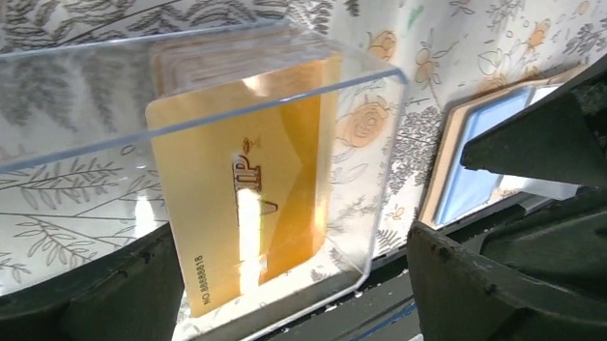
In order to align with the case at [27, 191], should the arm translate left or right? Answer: I'm going with left.
